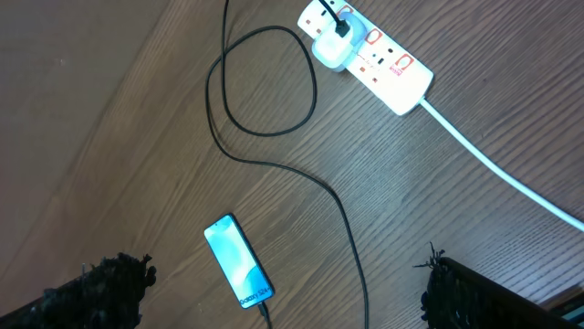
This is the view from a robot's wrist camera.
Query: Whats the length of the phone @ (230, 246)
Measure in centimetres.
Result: It's about 15.7 centimetres long.
